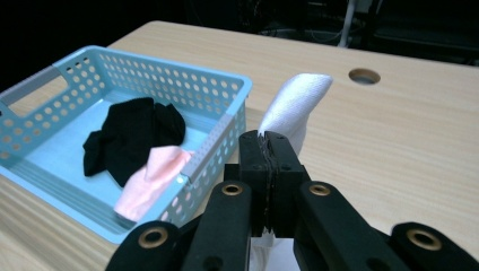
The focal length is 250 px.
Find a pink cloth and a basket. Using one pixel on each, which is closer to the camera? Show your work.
Pink cloth: pixel (147, 183), depth ≈ 27.5 cm
Basket: pixel (110, 76), depth ≈ 40.9 cm
Depths: 27.5 < 40.9
Closer: pink cloth
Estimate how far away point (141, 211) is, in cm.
25.8
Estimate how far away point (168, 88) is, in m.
0.359
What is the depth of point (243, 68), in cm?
45.4
